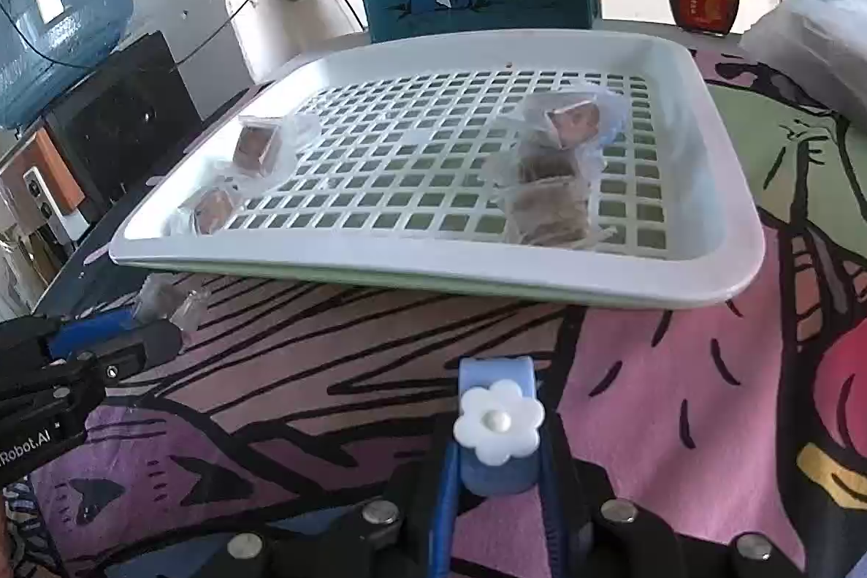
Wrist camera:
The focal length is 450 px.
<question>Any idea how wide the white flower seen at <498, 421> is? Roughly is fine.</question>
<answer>approximately 19 mm</answer>
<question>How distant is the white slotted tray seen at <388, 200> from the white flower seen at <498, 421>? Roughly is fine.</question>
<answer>approximately 129 mm</answer>
